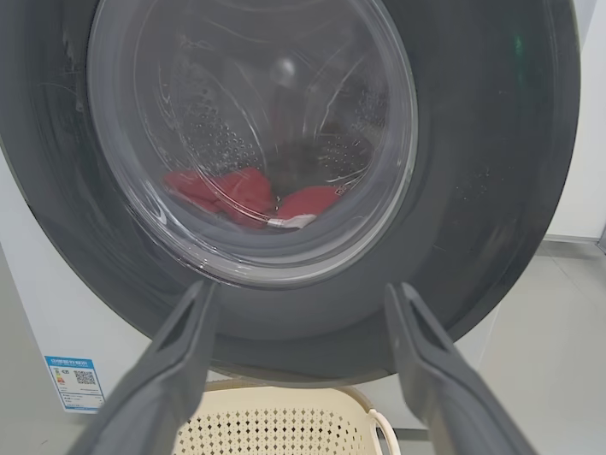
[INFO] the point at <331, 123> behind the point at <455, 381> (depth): 38.1 cm
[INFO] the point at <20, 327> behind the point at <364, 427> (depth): 31.3 cm
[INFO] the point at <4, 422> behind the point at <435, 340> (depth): 52.8 cm
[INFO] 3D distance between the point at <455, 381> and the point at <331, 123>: 40.5 cm
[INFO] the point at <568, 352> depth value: 81.0 cm
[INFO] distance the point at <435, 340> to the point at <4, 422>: 76.3 cm
